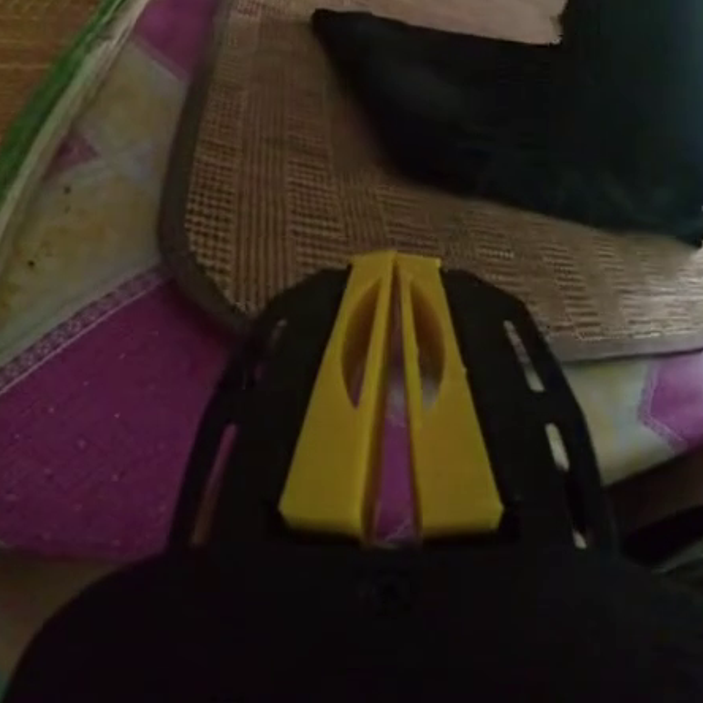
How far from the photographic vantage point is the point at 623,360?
1.262 ft

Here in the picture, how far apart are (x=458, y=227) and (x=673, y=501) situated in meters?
0.71

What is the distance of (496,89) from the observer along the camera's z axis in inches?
18.44

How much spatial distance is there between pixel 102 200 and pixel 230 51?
0.762 feet

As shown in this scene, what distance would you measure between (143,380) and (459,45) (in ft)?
1.82

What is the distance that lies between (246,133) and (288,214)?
0.316ft

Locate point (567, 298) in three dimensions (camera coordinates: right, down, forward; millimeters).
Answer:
(204, -45, 390)

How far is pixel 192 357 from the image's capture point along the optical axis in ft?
0.92

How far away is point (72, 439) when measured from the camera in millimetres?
237

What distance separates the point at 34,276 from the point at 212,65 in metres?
0.27

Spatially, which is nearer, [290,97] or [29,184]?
[29,184]

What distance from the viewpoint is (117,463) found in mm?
242

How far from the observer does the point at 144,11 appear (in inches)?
15.92

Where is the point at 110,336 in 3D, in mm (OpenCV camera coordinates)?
(-154, -4, 267)

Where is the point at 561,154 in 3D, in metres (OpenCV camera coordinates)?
(0.240, -0.219, 0.437)

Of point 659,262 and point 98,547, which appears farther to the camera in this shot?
point 659,262

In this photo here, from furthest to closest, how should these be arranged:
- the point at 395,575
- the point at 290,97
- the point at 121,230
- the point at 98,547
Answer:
the point at 290,97, the point at 121,230, the point at 98,547, the point at 395,575

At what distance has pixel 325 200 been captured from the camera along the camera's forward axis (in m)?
0.35

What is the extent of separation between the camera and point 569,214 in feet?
1.43

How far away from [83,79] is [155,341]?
0.27 m

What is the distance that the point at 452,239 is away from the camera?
1.226 ft

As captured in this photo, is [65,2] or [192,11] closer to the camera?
[65,2]

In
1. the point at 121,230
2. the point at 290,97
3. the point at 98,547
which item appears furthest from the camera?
the point at 290,97
